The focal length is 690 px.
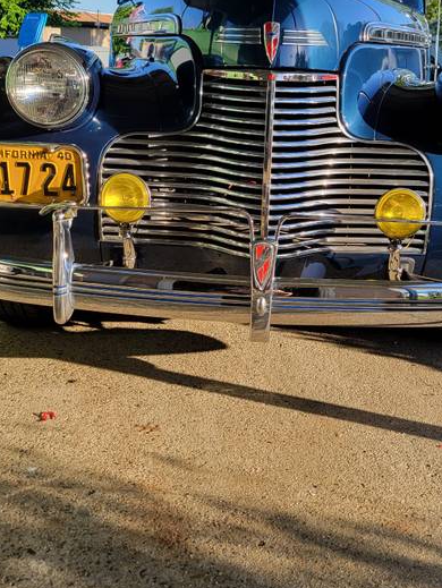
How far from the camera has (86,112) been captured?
2.43m

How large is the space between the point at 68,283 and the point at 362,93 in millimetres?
1250

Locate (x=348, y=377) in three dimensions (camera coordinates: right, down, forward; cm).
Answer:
(52, 33, 281)

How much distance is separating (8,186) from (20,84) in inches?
14.1

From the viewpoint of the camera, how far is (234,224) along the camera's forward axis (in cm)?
235

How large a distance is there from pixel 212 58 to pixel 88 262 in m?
0.87

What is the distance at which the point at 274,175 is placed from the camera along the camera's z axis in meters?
2.33

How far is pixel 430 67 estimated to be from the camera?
10.7 feet

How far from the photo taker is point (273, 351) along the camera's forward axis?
3.06 metres

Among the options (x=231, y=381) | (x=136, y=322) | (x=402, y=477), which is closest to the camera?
(x=402, y=477)

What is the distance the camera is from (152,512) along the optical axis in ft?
6.49

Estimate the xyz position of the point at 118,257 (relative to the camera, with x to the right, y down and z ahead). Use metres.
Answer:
(-0.37, -0.13, 2.51)

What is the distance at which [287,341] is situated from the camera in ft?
10.4

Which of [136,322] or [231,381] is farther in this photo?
[136,322]

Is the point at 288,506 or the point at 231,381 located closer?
the point at 288,506

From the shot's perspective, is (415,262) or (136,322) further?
(136,322)

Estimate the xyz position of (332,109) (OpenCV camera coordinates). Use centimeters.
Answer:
(40, -66, 241)

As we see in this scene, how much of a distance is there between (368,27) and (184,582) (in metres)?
2.12

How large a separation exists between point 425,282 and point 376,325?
23 centimetres

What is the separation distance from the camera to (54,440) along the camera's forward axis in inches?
91.6

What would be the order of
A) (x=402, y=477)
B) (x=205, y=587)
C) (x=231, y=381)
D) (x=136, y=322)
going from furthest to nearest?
1. (x=136, y=322)
2. (x=231, y=381)
3. (x=402, y=477)
4. (x=205, y=587)

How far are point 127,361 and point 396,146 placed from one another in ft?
4.55

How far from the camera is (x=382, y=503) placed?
79.4 inches
